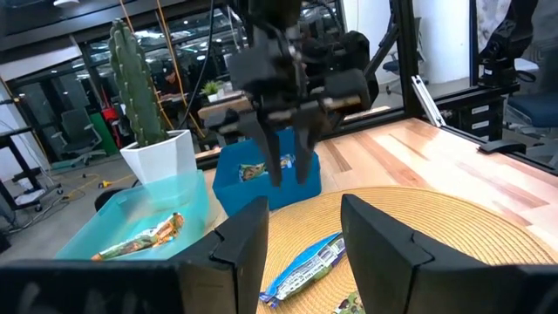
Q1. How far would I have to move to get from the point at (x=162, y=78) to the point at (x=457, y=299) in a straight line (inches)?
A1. Somewhere around 172.8 in.

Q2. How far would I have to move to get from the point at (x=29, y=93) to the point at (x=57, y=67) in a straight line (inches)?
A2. Somewhere around 21.1 in.

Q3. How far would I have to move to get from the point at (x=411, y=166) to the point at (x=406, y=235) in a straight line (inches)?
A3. Somewhere around 18.7 in.

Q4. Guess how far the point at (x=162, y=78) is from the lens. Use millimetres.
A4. Close to 3928 mm.

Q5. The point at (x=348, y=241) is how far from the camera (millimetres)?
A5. It's roughly 95 mm from the lens.

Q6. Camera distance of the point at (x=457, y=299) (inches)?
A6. 1.8 in from the camera.

